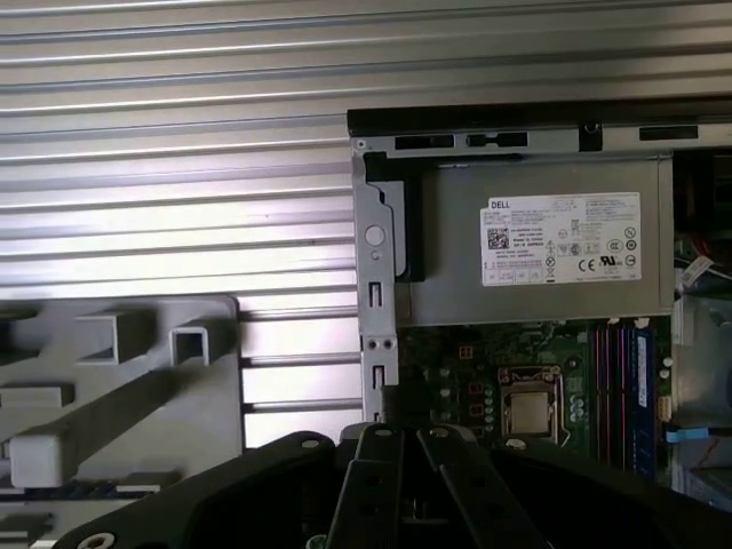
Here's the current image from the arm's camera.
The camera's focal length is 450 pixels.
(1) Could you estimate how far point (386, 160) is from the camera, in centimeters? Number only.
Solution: 20.6
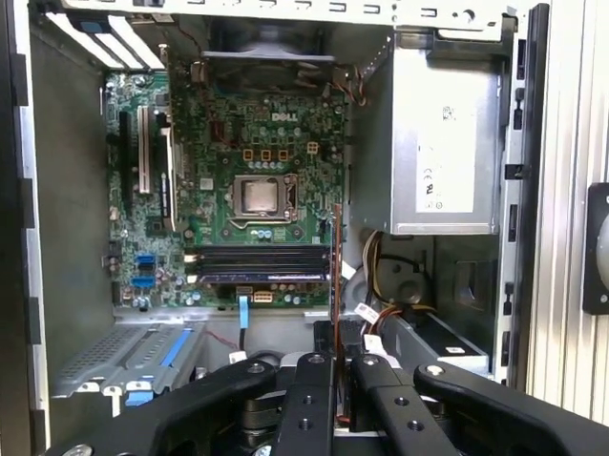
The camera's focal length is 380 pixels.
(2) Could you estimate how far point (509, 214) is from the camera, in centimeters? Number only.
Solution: 26.5
